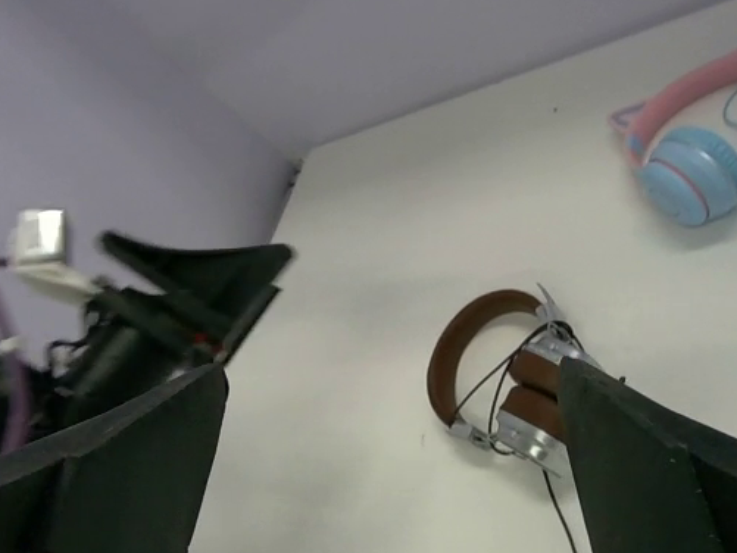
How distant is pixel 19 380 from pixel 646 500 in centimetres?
34.4

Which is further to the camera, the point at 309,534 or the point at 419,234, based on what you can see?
the point at 419,234

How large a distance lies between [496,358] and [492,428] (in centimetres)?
7.2

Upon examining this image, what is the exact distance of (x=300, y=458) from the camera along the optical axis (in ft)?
2.184

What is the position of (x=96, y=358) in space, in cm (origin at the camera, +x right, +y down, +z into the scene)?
(-16.5, 5.0, 36.3)

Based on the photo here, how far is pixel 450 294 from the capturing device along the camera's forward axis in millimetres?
645

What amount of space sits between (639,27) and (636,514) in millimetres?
718

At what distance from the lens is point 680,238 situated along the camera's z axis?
49.5 centimetres

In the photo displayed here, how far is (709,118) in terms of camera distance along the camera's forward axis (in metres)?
0.542

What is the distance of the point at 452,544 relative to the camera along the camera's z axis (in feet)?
1.594

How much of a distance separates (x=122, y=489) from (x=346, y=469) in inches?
21.22

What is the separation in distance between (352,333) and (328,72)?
0.412 metres

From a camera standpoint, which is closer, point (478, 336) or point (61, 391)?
point (61, 391)

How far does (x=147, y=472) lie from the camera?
0.352 feet

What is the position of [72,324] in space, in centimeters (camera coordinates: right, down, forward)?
(-40.6, 6.7, 82.5)

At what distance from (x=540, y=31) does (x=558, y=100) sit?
9.4 centimetres

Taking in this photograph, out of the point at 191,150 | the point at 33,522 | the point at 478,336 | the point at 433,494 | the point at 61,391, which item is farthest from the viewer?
the point at 191,150

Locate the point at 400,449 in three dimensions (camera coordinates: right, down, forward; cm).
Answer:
(3.3, 17.3, 57.6)

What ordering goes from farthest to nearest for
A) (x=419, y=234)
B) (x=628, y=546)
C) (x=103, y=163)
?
(x=103, y=163)
(x=419, y=234)
(x=628, y=546)

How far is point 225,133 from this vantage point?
3.430ft

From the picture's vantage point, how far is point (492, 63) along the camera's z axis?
0.782 meters

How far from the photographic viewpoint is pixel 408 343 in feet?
2.129

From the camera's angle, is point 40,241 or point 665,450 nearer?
point 665,450
